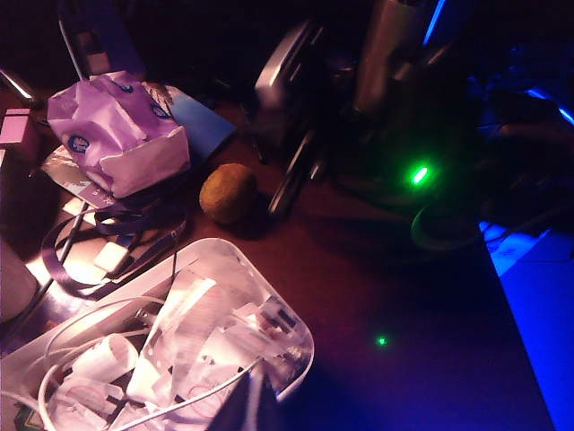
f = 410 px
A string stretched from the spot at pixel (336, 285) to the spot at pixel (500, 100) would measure 41 cm.
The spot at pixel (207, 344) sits 31 cm from the camera.
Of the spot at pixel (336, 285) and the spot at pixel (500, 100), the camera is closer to the spot at pixel (336, 285).
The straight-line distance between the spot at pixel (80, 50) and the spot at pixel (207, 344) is 44 cm.
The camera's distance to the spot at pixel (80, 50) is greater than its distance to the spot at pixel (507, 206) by 23 cm.
